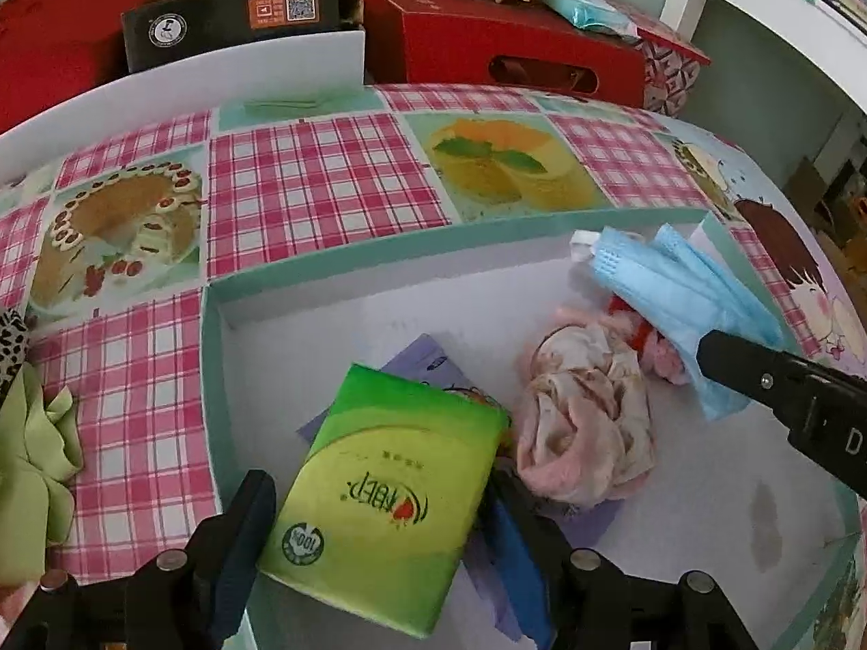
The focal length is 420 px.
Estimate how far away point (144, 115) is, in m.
0.261
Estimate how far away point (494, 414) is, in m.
0.103
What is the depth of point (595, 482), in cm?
10.9
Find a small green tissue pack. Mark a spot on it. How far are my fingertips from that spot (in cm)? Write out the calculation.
Where the fingertips would meet: pixel (372, 481), depth ≈ 13.1 cm
Small green tissue pack: pixel (381, 504), depth ≈ 9.5 cm
Ahead = object depth - fingertip depth = 9.5 - 13.1 = -3.6 cm
Right of the fingertips ≈ 0.2 cm
Down from the fingertips ≈ -0.4 cm
Distance = √(ahead² + right² + down²) = √((-3.6)² + 0.2² + (-0.4)²) = 3.6 cm
